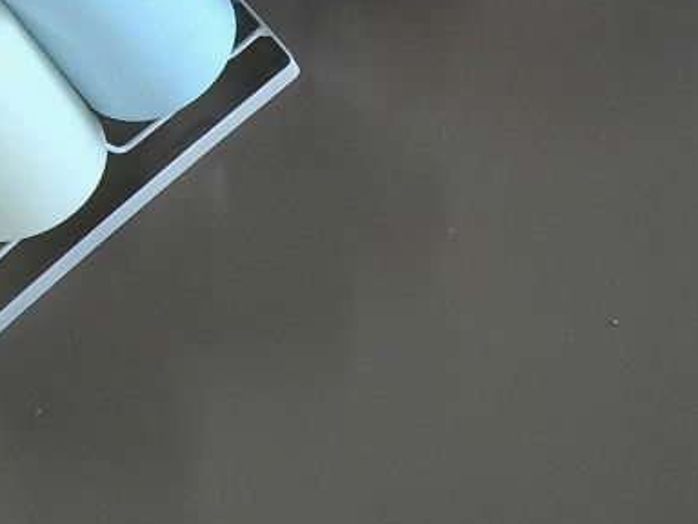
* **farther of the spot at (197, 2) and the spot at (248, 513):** spot at (248, 513)
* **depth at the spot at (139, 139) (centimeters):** 44.6
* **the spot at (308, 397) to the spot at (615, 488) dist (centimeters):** 15.0
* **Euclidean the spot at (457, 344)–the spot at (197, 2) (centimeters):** 19.2
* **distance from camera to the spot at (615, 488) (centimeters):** 38.0
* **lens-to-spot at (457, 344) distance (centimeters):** 40.4
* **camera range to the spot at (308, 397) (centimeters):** 41.2
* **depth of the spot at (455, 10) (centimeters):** 43.3
